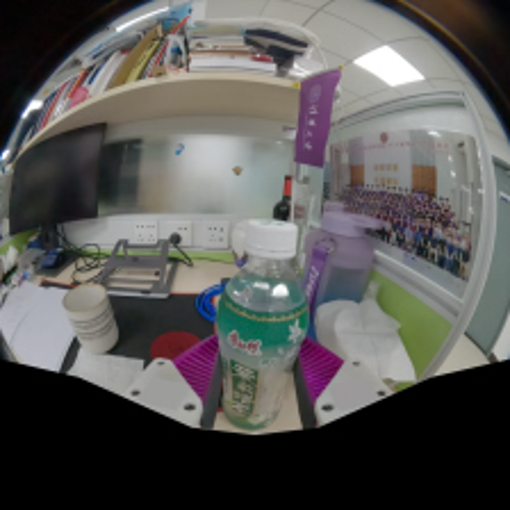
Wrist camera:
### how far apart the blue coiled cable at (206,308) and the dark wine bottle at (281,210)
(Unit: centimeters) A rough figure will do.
34 cm

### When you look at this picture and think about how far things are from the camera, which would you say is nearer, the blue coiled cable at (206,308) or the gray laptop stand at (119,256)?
the blue coiled cable

